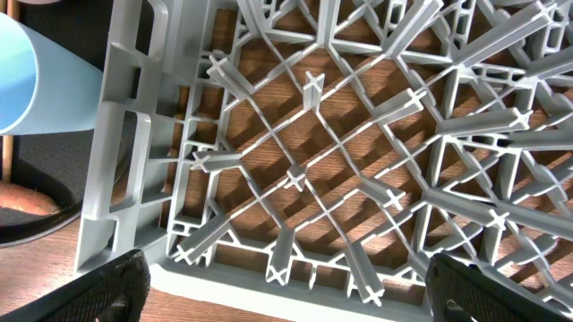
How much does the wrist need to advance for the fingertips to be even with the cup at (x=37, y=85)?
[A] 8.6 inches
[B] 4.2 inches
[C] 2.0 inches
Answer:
B
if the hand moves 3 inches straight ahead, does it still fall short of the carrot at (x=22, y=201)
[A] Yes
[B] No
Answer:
A
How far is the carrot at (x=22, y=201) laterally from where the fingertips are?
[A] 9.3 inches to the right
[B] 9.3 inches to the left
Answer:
B
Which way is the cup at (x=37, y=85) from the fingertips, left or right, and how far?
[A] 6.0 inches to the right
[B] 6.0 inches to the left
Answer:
B
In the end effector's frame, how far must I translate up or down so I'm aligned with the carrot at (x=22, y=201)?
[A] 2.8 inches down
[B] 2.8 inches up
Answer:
A
